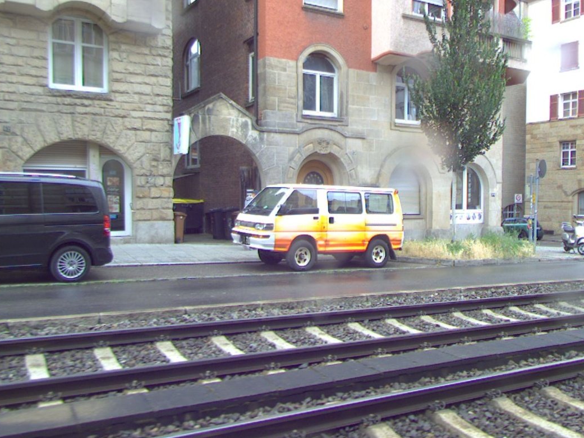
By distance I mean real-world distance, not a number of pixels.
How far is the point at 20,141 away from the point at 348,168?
9980 mm

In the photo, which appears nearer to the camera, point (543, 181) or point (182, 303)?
point (182, 303)

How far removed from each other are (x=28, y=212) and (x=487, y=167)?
1772 cm

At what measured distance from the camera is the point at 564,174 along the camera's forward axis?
3741cm

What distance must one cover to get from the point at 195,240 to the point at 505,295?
9.74 meters

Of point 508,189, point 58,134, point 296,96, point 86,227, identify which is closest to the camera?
point 86,227

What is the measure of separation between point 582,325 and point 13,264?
29.8ft

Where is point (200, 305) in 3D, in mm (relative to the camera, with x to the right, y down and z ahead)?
(-1215, 1107, 7430)

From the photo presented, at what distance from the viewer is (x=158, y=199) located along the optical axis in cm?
1575

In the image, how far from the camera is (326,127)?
18.4 metres

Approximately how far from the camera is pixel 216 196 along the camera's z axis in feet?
68.3

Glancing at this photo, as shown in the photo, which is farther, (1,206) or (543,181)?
(543,181)

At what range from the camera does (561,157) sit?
3796 centimetres

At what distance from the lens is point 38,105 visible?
46.4 feet

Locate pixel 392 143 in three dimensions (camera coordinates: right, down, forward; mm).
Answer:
(3652, -2604, 19776)

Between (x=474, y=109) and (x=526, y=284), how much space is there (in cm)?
654

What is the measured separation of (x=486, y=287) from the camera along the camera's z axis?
9.94 meters

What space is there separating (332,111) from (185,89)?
294 inches

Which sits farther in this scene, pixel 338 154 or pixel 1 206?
pixel 338 154

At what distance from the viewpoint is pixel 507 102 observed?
43622 mm

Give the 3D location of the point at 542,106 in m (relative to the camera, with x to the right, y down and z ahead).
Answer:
(17.91, -7.72, 38.83)

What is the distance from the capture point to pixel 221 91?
1647cm

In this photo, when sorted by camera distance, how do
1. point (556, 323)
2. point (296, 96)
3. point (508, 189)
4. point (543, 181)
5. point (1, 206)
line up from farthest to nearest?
1. point (508, 189)
2. point (543, 181)
3. point (296, 96)
4. point (1, 206)
5. point (556, 323)
